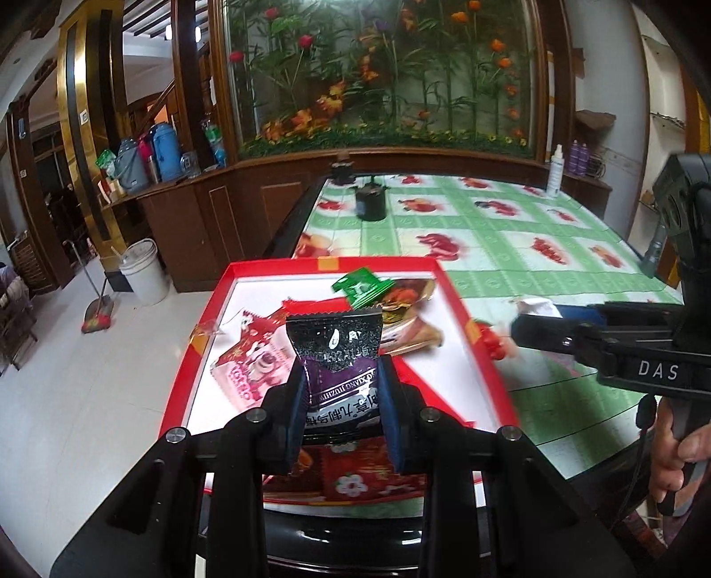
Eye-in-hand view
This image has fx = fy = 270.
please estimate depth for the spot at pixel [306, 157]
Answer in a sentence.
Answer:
The spot at pixel [306, 157] lies at roughly 1.28m from the camera.
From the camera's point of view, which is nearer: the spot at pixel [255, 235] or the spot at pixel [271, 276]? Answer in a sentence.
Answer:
Of the spot at pixel [271, 276] and the spot at pixel [255, 235], the one nearer the lens is the spot at pixel [271, 276].
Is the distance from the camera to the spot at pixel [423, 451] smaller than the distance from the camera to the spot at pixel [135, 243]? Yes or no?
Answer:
yes
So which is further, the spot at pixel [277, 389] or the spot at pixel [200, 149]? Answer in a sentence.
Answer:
Checking the spot at pixel [277, 389] against the spot at pixel [200, 149], the farther from the camera turns out to be the spot at pixel [200, 149].
